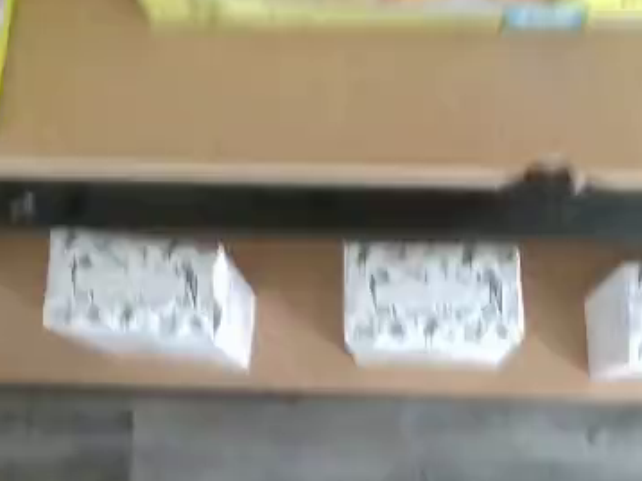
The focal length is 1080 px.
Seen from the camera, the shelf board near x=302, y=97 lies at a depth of twenty-eight centimetres.
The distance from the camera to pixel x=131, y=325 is seventy-four centimetres.
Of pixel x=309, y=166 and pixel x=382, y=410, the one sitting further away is pixel x=382, y=410.
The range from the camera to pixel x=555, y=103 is twenty-seven centimetres.
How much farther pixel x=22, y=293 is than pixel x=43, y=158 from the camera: sixty-seven centimetres.
